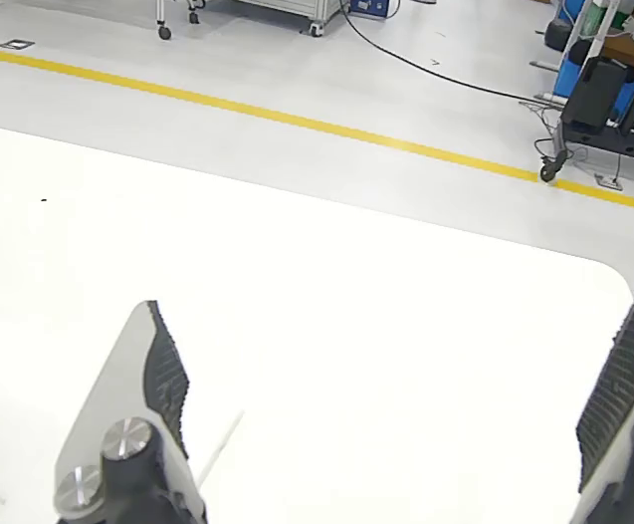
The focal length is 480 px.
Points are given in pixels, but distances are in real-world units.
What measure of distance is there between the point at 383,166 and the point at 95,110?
4.015 feet

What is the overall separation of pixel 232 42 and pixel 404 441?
290.4 centimetres

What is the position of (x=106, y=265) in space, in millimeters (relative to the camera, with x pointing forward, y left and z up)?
(416, 168, -1)

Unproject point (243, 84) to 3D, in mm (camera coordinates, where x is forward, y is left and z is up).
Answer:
(2441, 329, 890)

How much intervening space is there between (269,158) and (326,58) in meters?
1.181

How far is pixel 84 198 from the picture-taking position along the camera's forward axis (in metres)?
0.478

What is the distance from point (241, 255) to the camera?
44.1cm

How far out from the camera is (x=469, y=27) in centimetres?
369.0

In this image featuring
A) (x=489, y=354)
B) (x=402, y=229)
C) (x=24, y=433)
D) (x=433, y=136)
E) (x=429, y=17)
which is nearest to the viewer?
(x=24, y=433)

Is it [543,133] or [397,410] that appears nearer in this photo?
[397,410]

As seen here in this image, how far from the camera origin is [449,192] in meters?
1.901

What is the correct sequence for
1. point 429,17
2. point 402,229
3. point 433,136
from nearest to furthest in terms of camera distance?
point 402,229 → point 433,136 → point 429,17

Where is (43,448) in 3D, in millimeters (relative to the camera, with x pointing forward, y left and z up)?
(300, 161, -111)

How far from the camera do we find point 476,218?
1788mm

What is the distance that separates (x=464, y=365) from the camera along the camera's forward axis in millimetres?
370

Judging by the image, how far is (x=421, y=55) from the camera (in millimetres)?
3087

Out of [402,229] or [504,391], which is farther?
[402,229]

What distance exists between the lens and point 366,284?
0.427m

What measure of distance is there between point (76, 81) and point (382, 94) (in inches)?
57.80

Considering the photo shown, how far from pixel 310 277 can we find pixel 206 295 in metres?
0.089

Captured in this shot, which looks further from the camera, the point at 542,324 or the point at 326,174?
the point at 326,174

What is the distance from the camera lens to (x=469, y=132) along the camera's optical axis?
231.8cm

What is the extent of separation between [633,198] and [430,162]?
2.934ft
